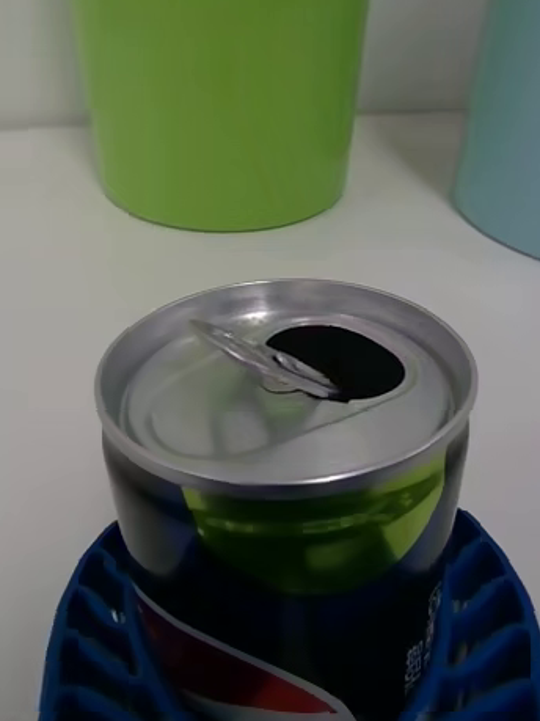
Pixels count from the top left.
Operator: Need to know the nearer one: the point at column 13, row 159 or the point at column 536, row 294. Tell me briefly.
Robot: The point at column 536, row 294 is in front.
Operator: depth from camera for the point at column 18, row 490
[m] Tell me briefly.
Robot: 0.193 metres from the camera.
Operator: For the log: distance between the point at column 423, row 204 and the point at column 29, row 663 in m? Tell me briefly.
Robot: Just about 0.304 metres.
